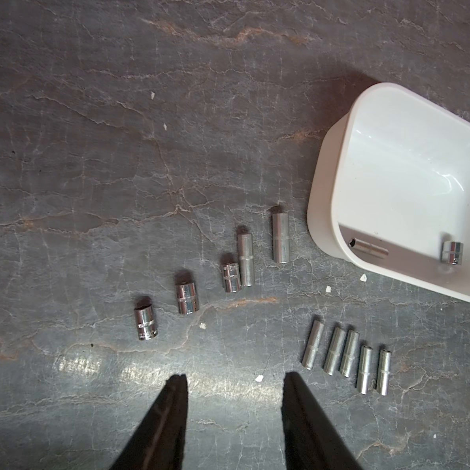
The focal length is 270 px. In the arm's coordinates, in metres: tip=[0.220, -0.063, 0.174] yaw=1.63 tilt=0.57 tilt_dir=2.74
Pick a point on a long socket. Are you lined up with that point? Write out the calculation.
Long socket: pixel (369, 248)
Going straight down, the gripper lands at: (188, 301)
Gap right in the image ≈ 0.209 m
Gap up in the image ≈ 0.045 m
Image right, in the arm's axes = (cos(yaw), sin(yaw)) = (cos(1.63), sin(1.63)) = (-0.059, 0.998)
Image up, in the arm's axes = (-sin(yaw), cos(yaw)) = (-0.998, -0.059)
Move = gap right × image right + gap up × image up = 0.209 × (-0.059, 0.998) + 0.045 × (-0.998, -0.059) = (-0.057, 0.206) m
Target = tip + move = (0.220, -0.063) + (-0.057, 0.206) = (0.163, 0.143) m
Length of the move = √((-0.057)² + 0.206²) = 0.214 m
Lined up (within 0.02 m)? 0.214 ≥ 0.02, so no
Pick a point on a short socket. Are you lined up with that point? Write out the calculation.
Short socket: pixel (452, 253)
Going straight down, the gripper lands at: (188, 301)
Gap right in the image ≈ 0.320 m
Gap up in the image ≈ 0.039 m
Image right, in the arm's axes = (cos(yaw), sin(yaw)) = (cos(1.63), sin(1.63)) = (-0.059, 0.998)
Image up, in the arm's axes = (-sin(yaw), cos(yaw)) = (-0.998, -0.059)
Move = gap right × image right + gap up × image up = 0.320 × (-0.059, 0.998) + 0.039 × (-0.998, -0.059) = (-0.058, 0.317) m
Target = tip + move = (0.220, -0.063) + (-0.058, 0.317) = (0.162, 0.254) m
Length of the move = √((-0.058)² + 0.317²) = 0.322 m
Lined up (within 0.02 m)? 0.322 ≥ 0.02, so no
